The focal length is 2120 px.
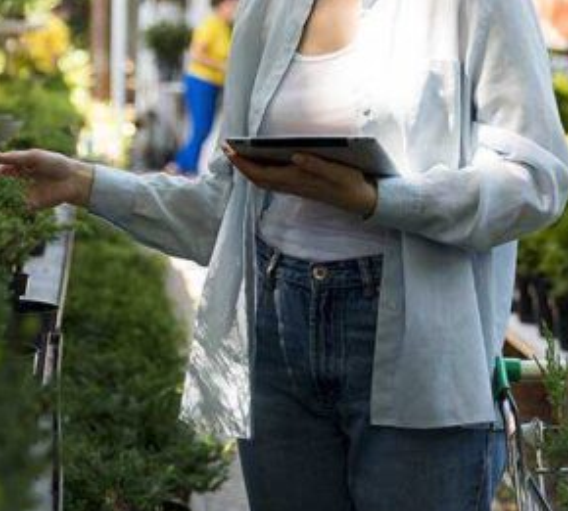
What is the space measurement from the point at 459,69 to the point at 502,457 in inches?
24.2

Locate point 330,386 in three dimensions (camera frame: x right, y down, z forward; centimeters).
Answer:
(7, 19, 316)

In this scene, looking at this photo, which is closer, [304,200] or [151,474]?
[304,200]

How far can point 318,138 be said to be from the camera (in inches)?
114

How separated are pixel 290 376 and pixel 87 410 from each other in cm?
184

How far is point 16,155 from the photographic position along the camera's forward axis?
3278mm

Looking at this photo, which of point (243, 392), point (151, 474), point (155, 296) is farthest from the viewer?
point (155, 296)

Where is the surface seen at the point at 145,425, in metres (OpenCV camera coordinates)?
(-0.33, 0.41, 5.11)

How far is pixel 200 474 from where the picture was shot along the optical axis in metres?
4.91

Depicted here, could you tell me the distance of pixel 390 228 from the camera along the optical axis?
310cm

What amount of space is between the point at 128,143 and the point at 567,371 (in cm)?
1185

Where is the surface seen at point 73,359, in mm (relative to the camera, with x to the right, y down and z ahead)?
(-557, 275, 5614)

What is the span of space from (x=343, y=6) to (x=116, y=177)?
46 centimetres

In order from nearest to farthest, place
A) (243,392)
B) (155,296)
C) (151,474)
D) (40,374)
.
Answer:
(40,374)
(243,392)
(151,474)
(155,296)

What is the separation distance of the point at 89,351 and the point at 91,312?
2.48 ft

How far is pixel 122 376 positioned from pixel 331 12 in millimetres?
2490

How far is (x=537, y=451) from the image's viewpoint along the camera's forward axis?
330 cm

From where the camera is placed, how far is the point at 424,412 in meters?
3.04

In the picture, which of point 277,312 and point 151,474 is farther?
point 151,474

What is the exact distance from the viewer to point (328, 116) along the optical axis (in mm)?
3178

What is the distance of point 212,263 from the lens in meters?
3.35

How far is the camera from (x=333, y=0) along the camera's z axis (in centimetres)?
329
